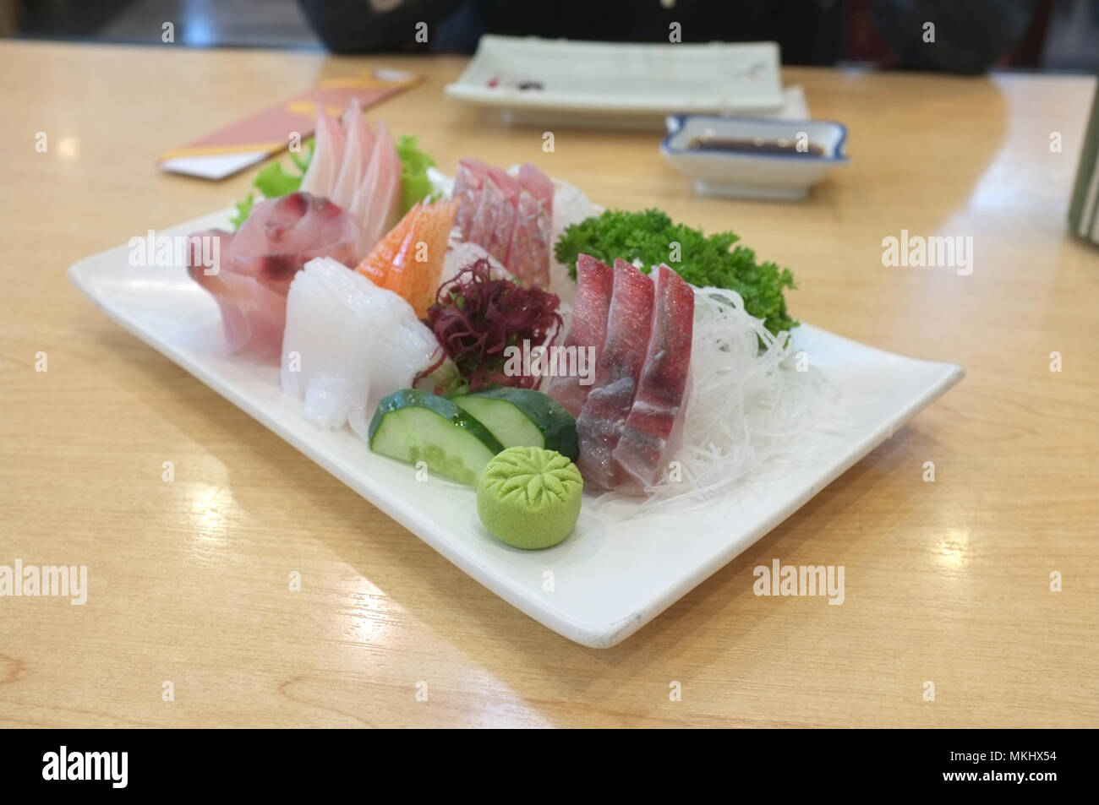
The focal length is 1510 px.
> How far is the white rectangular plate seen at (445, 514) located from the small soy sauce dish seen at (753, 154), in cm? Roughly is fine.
32 centimeters
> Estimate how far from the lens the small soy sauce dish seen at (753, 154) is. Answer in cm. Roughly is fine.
71 centimeters
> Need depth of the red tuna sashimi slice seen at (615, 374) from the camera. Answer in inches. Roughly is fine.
19 inches
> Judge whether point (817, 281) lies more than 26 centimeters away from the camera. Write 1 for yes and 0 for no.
1
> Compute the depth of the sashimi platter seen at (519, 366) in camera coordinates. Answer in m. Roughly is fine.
0.51 meters
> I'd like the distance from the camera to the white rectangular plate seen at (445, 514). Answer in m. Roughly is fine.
0.46 meters
